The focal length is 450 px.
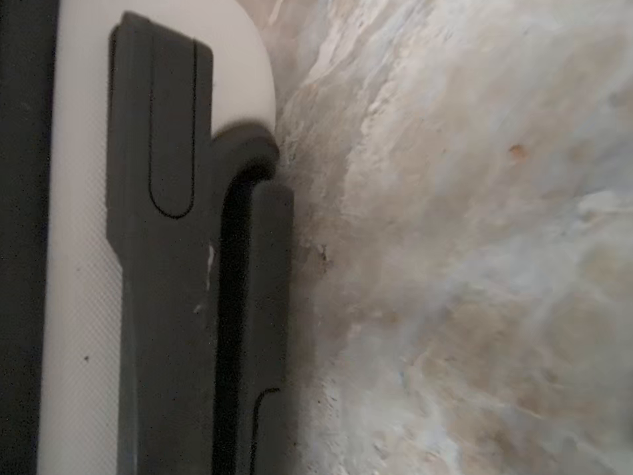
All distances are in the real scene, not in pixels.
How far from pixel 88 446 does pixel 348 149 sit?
112 millimetres

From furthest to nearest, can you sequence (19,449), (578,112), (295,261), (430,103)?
(295,261), (430,103), (578,112), (19,449)

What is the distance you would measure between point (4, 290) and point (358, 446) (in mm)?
107

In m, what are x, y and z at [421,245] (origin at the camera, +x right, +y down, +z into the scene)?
(0.028, 0.003, 0.131)

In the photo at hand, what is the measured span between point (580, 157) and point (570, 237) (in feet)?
0.053

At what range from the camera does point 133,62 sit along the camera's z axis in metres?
0.098

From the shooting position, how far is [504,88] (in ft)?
0.398

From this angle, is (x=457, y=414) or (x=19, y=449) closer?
(x=19, y=449)

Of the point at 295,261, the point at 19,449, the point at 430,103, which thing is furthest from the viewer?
the point at 295,261

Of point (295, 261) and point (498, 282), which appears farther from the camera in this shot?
point (295, 261)

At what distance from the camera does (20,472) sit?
0.081m

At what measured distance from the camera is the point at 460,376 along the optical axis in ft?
0.389

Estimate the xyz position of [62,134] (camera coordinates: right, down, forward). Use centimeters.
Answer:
(-5.7, -2.1, 9.5)

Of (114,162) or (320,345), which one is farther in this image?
(320,345)

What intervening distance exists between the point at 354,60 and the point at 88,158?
0.095m

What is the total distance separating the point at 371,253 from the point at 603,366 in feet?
0.209

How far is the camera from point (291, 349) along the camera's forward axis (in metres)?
0.162

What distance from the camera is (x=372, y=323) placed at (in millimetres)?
140

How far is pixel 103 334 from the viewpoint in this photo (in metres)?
0.092

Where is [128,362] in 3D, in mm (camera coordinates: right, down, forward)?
(-41, 26, 91)

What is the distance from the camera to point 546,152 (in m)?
0.113

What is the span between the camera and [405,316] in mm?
132

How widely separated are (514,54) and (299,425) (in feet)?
0.396
